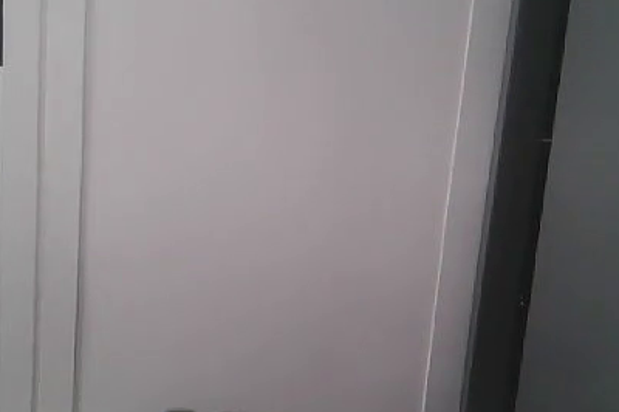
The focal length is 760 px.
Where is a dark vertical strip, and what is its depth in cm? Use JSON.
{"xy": [511, 189], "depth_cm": 87.7}
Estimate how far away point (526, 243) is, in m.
0.880
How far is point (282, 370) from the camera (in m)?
0.945
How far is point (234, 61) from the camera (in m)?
0.907
